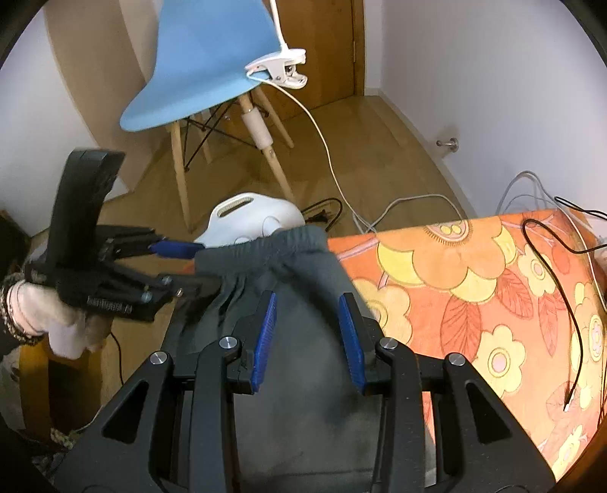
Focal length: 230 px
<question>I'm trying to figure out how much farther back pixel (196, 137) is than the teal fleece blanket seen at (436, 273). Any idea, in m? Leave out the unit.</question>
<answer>no teal fleece blanket in this image</answer>
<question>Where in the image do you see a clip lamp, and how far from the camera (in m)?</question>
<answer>(277, 70), 0.32m</answer>
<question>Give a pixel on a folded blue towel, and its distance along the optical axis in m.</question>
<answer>folded blue towel not visible</answer>
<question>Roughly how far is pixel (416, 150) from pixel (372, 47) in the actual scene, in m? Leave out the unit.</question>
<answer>0.66</answer>
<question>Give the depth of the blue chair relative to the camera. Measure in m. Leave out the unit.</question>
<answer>0.48</answer>
